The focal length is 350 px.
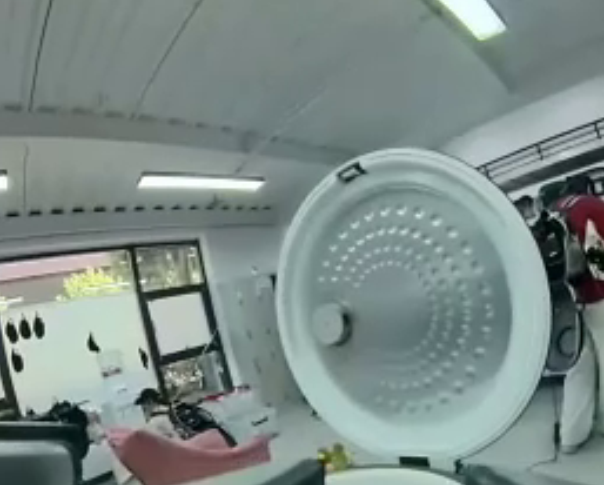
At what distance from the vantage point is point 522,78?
289.8cm

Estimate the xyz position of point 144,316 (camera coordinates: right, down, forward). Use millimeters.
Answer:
(-1960, 860, 4320)

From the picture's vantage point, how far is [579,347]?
1.40m

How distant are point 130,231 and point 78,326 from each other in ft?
4.12

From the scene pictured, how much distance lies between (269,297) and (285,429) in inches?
68.44

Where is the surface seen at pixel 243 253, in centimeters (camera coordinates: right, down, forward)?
(-82.7, 14.2, 510.2)

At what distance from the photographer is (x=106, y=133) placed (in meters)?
2.57

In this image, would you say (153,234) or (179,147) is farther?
(153,234)

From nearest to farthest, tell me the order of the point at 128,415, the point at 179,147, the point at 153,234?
the point at 179,147
the point at 128,415
the point at 153,234

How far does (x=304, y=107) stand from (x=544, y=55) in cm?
219.3

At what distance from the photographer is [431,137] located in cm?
365.2

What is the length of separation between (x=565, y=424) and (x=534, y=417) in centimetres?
51.9

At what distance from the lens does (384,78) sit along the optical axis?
281.4 centimetres

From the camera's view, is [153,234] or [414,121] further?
[153,234]

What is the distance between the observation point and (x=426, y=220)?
26.9 cm

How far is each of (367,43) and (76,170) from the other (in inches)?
104.83

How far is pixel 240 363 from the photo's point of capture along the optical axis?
14.619 feet

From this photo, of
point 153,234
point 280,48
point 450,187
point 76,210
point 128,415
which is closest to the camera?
point 450,187

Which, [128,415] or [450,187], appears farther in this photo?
[128,415]

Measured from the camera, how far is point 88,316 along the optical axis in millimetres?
3969

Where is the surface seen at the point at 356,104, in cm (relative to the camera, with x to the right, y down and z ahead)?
(45.1, -125.6, 315.9)

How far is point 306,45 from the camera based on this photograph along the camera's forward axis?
2.33 meters

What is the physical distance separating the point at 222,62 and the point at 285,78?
20.17 inches
